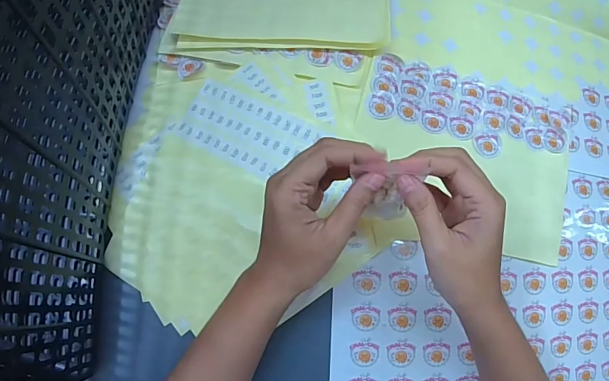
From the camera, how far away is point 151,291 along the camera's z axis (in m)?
0.349

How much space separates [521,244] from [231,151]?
269 millimetres

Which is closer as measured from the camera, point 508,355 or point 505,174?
point 508,355

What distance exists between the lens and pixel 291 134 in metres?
0.376

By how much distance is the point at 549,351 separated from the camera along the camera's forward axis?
12.48 inches

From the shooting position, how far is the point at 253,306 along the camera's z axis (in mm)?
280

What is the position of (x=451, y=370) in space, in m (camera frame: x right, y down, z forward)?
(0.119, 0.150, 0.319)

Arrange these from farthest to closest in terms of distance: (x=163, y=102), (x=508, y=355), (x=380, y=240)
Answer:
1. (x=163, y=102)
2. (x=380, y=240)
3. (x=508, y=355)

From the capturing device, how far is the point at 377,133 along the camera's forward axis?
1.220ft

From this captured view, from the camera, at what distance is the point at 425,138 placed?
0.369 meters

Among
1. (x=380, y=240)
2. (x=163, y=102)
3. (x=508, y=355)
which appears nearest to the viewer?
(x=508, y=355)

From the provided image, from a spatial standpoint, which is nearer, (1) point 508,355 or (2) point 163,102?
(1) point 508,355

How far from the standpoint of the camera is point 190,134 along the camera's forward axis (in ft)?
1.251

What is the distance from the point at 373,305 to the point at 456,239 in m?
0.115

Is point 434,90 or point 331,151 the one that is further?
point 434,90

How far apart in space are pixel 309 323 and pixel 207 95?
8.84 inches

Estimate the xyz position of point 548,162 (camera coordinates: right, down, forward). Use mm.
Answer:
(230, -27, 359)

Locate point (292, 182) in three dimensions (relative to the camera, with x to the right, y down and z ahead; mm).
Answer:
(-7, -4, 258)

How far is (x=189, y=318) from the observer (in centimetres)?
34.1

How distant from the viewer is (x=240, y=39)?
1.285 feet

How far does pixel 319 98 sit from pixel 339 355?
0.733 feet

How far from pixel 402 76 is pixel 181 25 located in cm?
22.5

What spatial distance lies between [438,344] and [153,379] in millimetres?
247
